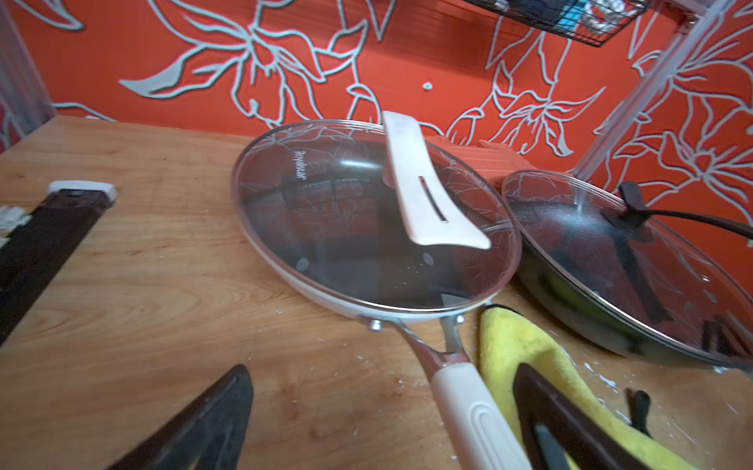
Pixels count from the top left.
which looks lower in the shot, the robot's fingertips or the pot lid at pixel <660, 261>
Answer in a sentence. In the shot, the robot's fingertips appear lower than the pot lid at pixel <660, 261>.
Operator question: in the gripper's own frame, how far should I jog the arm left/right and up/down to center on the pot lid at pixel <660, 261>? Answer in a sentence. The sideways and vertical offset from the gripper's axis to the pot lid at pixel <660, 261> is 34.4 cm right and 9.4 cm down.
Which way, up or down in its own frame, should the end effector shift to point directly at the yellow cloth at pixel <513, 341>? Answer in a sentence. To aim directly at the yellow cloth at pixel <513, 341>, the end effector must shift, in its own frame, down.
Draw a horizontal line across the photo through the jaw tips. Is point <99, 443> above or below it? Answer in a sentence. Point <99, 443> appears below the jaw tips in the photo.
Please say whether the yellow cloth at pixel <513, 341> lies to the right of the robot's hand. yes
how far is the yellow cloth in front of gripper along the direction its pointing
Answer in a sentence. Moving straight along its axis, the tool tip reaches the level of the yellow cloth after 13.2 cm.
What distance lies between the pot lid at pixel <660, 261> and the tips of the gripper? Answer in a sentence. The pot lid at pixel <660, 261> is located 41.3 cm from the end effector's fingertips.
